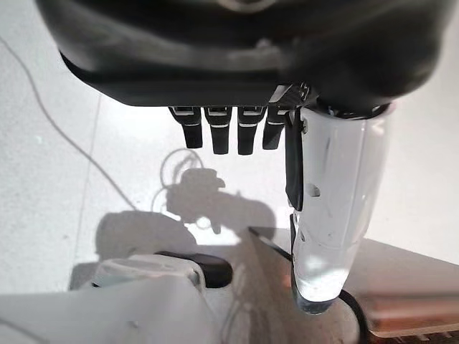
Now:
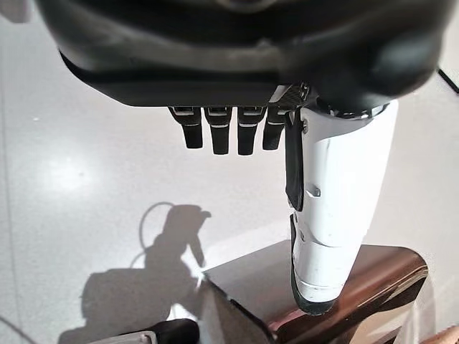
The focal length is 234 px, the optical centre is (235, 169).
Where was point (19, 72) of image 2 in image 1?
out of view
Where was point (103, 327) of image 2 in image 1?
[148, 237]
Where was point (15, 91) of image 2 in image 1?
out of view
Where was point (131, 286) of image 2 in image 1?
[181, 211]
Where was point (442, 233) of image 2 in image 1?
out of view
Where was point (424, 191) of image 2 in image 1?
out of view
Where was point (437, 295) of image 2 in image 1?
out of view
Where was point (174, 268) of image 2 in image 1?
[224, 211]
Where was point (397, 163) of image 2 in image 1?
out of view
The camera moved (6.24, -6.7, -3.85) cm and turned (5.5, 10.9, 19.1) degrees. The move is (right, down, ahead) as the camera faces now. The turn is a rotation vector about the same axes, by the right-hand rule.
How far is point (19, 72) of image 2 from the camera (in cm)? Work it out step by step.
Same point in image 1: out of view, so can't triangulate
Depth by eye ~ 65.9 cm
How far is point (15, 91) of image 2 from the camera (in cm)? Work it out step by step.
Same point in image 1: out of view, so can't triangulate
Depth by eye ~ 63.4 cm
